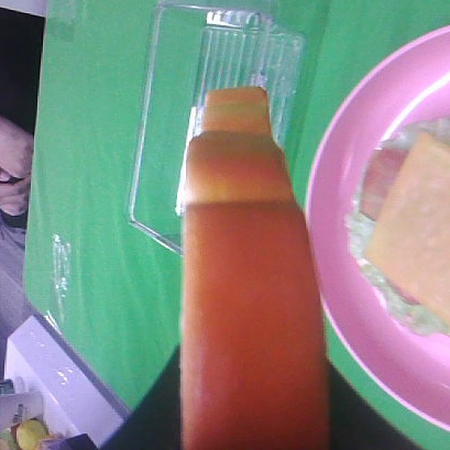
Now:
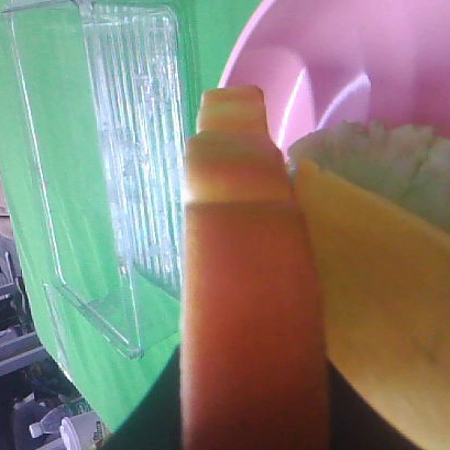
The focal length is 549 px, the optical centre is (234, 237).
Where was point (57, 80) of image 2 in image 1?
[155, 66]
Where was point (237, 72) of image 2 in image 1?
[375, 80]
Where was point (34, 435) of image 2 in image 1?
out of view
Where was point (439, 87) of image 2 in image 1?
out of view
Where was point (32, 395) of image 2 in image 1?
out of view
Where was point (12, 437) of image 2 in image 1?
out of view
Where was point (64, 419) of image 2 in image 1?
out of view
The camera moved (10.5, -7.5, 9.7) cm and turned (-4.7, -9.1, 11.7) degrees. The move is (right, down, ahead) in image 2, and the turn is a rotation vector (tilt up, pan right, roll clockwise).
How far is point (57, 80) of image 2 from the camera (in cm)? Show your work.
Match in image 1: (155, 66)
Lens distortion: small
With the camera's turn undone = (155, 66) rotated by (4.7, 9.1, -11.7) degrees = (203, 30)
Shift in x = 203 - 57 = 146 px
Pixels from centre = 203 - 234 = -31 px
Depth = (focal length × move right - pixels from centre × move ahead) / shift = (549 × 10.5 - (-31) × 9.7) / 146 = (5764.5 - (-300.7)) / 146 = 6065.2 / 146 = 41.5 cm
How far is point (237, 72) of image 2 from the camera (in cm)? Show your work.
Match in image 1: (375, 80)
Lens distortion: small
With the camera's turn undone = (375, 80) rotated by (4.7, 9.1, -11.7) degrees = (435, -17)
Shift in x = 435 - 237 = 198 px
Pixels from centre = 435 - 234 = 201 px
Depth = (focal length × move right - pixels from centre × move ahead) / shift = (549 × 10.5 - 201 × 9.7) / 198 = (5764.5 - 1949.7) / 198 = 3814.8 / 198 = 19.3 cm
